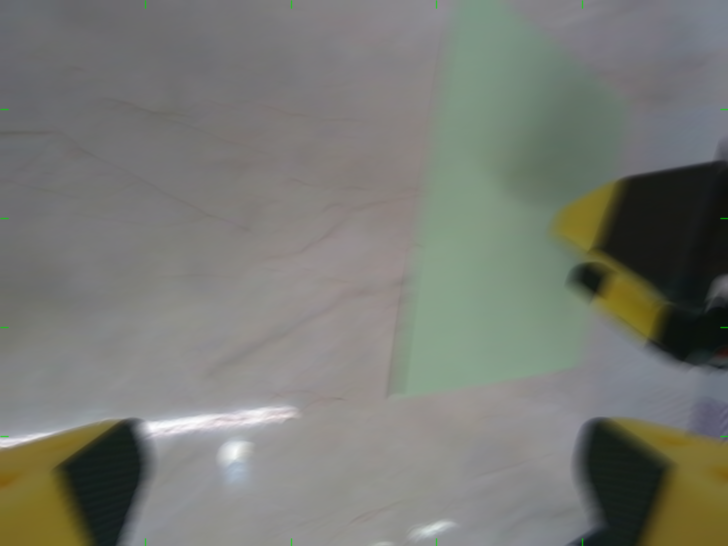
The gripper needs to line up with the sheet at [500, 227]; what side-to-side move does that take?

Right by 79 millimetres

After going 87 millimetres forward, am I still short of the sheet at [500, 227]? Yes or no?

Yes

